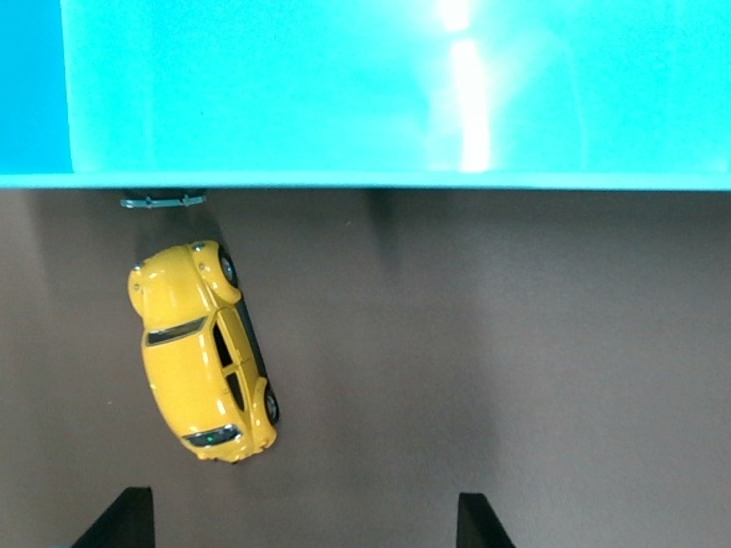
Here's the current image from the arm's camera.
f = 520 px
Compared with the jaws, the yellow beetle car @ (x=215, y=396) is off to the left.
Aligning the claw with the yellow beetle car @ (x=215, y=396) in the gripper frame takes 44 mm left and 26 mm up.
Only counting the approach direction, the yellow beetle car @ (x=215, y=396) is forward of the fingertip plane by 64 mm.
